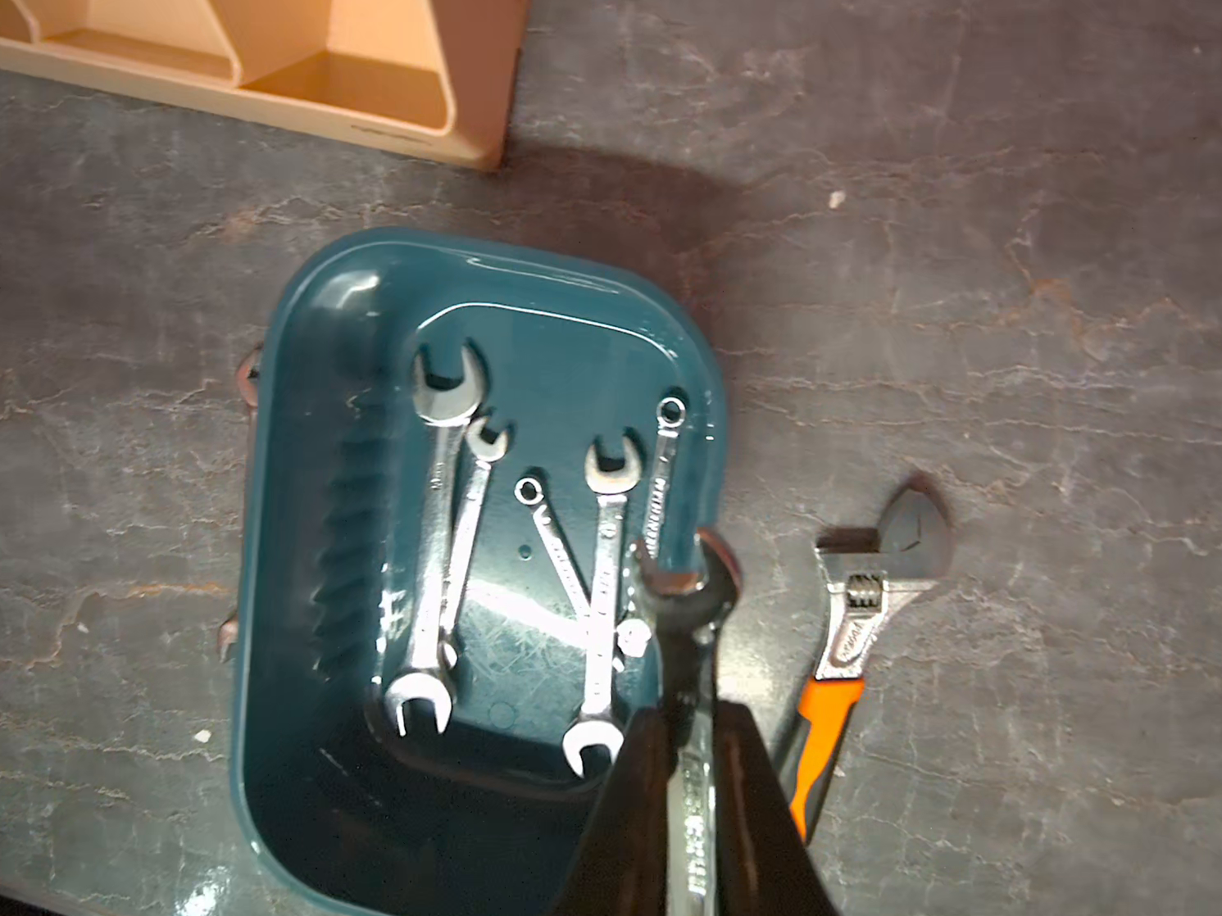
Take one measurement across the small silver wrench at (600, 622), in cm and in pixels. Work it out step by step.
Real size ≈ 12.2 cm
Edges: (592, 745), (610, 472)
Size in pixels = √((610 − 592)² + (745 − 472)²) = 274 px
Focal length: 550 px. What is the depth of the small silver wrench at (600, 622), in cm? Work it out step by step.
Depth = focal length × real size / size in pixels = 550 × 12.2 / 274 = 24.5 cm
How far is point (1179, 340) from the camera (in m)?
0.237
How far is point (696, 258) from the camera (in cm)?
24.6
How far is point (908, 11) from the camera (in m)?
0.231
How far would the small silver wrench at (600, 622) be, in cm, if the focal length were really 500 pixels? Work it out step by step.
Depth = focal length × real size / size in pixels = 500 × 12.2 / 274 = 22.3 cm
